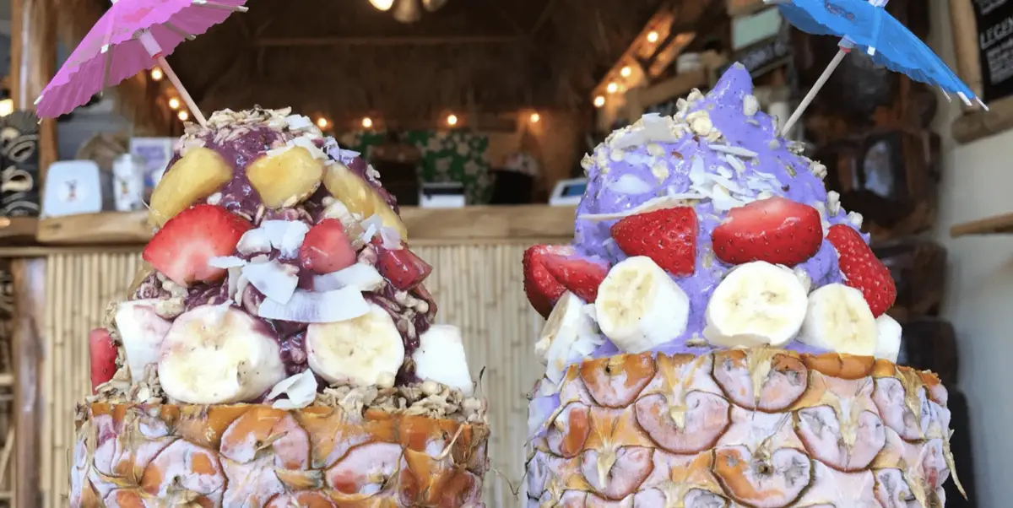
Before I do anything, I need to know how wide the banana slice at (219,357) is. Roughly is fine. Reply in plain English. A grasp on the banana slice at (219,357) requires a jaw opening of about 3 centimeters.
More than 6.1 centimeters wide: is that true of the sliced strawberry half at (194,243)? no
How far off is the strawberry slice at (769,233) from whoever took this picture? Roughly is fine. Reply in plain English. The camera sees the strawberry slice at (769,233) at a depth of 39 centimeters.
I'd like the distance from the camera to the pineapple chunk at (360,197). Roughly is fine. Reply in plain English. The distance from the camera to the pineapple chunk at (360,197) is 41 centimeters.
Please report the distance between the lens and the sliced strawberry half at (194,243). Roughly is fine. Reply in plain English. Along the camera's viewing axis, the sliced strawberry half at (194,243) is 39 centimeters out.
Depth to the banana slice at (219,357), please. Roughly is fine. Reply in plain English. Along the camera's viewing axis, the banana slice at (219,357) is 37 centimeters out.
